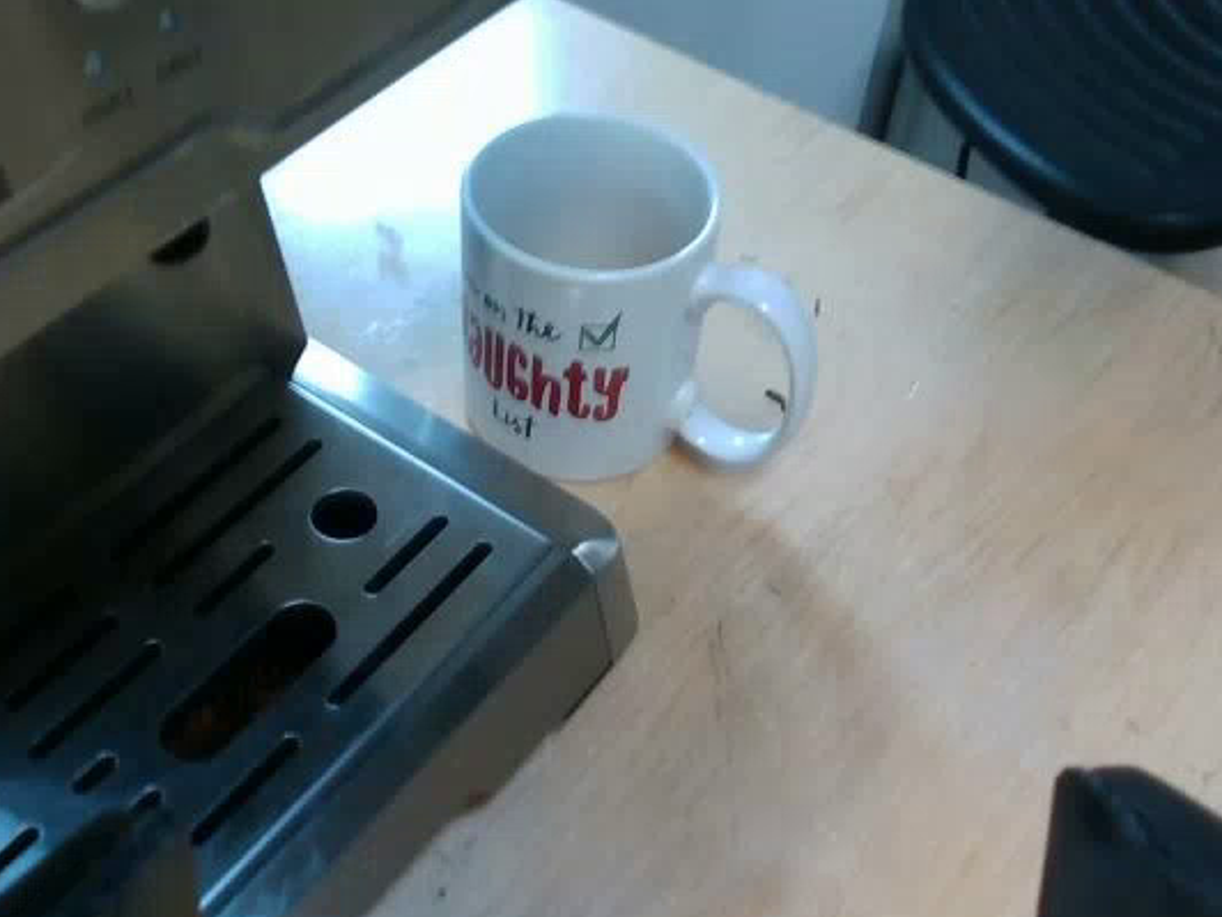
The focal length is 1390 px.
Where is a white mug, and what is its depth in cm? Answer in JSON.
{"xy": [596, 297], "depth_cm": 40.8}
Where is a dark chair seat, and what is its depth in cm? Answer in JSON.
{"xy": [1112, 99], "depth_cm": 93.7}
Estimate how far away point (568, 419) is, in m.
0.452
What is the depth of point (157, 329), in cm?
37.6
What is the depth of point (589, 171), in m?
0.462
